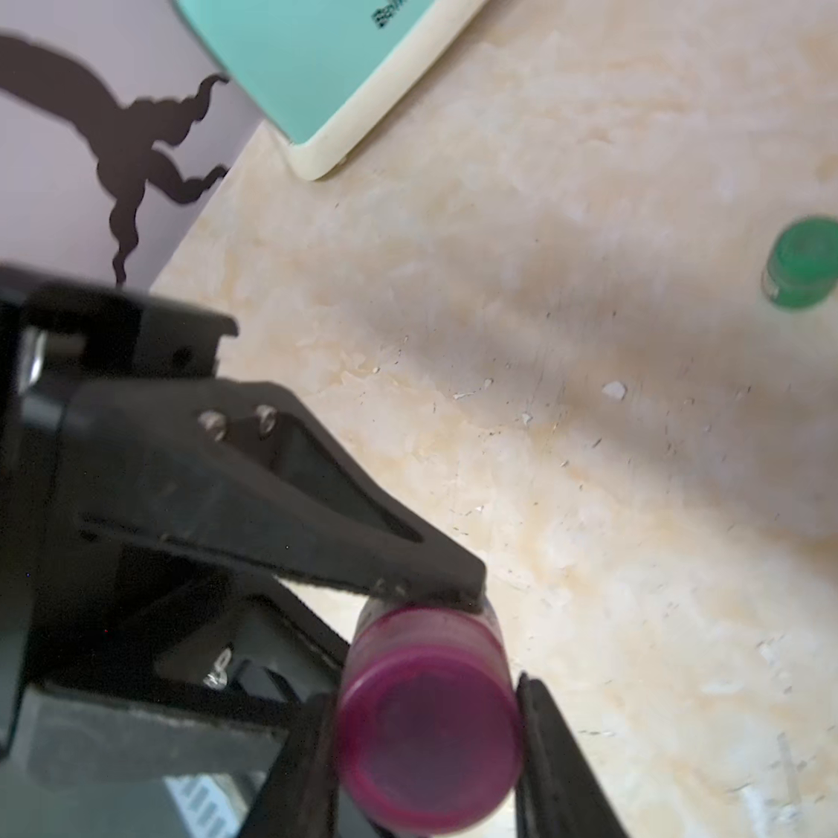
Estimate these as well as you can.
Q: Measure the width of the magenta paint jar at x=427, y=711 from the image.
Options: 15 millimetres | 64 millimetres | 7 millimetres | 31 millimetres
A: 31 millimetres
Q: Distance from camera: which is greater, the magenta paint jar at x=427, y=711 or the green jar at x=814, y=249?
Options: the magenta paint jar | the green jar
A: the green jar
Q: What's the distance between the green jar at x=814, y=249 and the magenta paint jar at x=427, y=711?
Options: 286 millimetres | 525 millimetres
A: 286 millimetres
